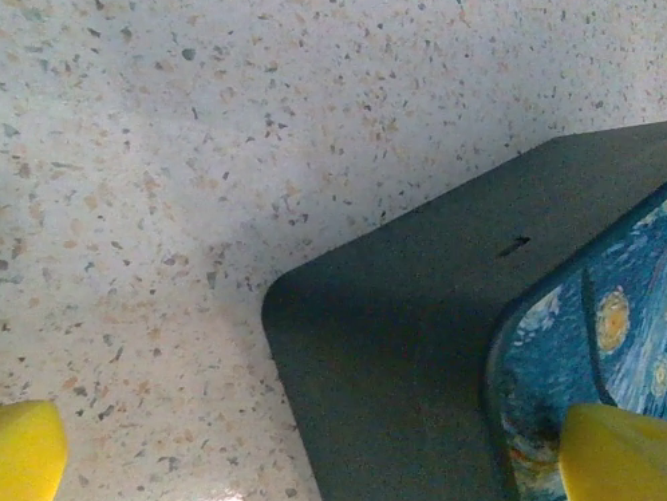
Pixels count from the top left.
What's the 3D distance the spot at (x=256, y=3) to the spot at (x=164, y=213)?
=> About 63 millimetres.
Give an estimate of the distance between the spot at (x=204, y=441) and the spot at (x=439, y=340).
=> About 79 millimetres.
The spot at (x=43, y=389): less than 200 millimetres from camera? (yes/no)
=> Yes.
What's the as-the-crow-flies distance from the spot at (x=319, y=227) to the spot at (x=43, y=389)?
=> About 83 millimetres.
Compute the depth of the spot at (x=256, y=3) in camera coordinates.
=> About 139 millimetres.
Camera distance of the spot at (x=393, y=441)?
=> About 105 millimetres.
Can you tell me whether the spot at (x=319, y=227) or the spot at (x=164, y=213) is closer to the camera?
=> The spot at (x=164, y=213).
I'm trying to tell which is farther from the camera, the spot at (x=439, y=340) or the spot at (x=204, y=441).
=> The spot at (x=204, y=441).
